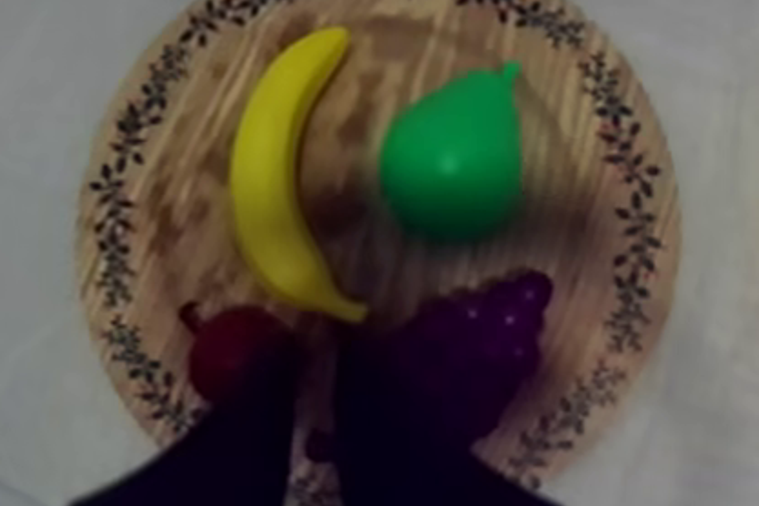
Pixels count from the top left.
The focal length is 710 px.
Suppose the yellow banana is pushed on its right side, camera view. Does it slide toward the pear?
No
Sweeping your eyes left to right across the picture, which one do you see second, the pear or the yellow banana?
The pear
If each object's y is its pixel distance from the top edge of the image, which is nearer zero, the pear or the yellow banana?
The pear
